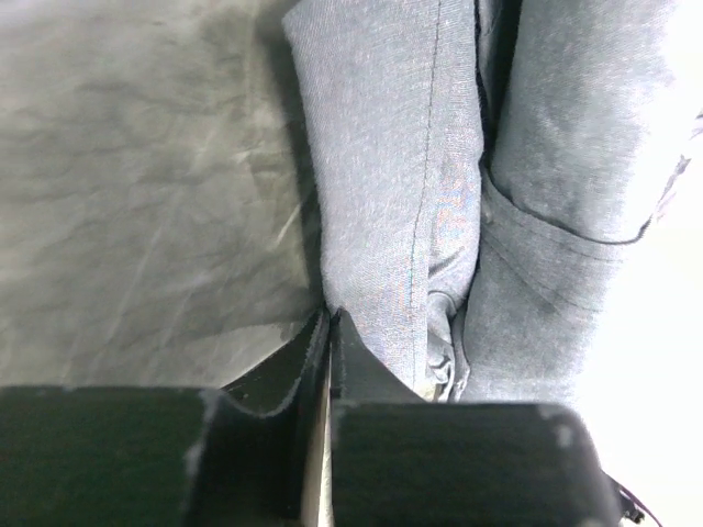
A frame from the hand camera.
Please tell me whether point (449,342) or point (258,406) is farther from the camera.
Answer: Point (449,342) lies farther out.
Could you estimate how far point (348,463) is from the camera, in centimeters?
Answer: Close to 3.1cm.
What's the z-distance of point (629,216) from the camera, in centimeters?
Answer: 10.9cm, roughly.
